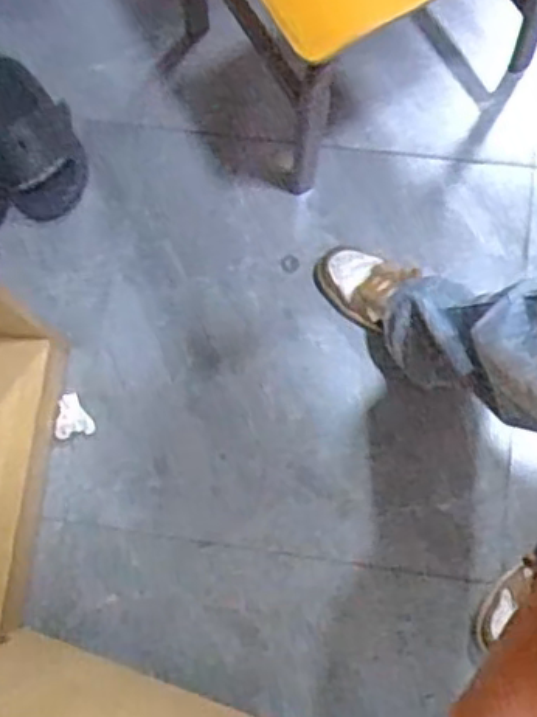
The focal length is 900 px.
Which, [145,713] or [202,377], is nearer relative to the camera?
[145,713]

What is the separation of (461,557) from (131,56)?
0.883 meters

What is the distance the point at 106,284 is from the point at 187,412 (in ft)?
0.728

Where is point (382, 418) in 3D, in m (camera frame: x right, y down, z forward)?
(0.155, 0.080, 1.224)

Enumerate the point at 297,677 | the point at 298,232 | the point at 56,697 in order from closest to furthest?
the point at 56,697, the point at 297,677, the point at 298,232

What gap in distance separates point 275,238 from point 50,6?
20.06 inches

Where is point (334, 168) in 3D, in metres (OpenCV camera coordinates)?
(0.095, -0.275, 1.286)

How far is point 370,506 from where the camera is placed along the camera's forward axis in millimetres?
1209

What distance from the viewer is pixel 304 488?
1.220 meters

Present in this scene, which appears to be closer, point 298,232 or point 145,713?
point 145,713

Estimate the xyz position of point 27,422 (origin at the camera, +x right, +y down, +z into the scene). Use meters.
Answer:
(-0.317, 0.084, 1.183)

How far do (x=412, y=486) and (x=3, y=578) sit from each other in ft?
1.778

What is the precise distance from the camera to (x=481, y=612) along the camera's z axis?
1.149 m

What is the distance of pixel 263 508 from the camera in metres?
1.219

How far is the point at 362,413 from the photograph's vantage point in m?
1.225

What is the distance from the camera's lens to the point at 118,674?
41.60 inches

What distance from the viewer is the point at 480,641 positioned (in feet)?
3.777

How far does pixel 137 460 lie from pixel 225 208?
377mm

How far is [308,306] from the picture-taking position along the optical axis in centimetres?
126.5

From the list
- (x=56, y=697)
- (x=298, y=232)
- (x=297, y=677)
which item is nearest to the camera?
(x=56, y=697)

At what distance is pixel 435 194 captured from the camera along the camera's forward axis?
4.195 feet

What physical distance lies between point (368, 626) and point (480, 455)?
0.877 ft
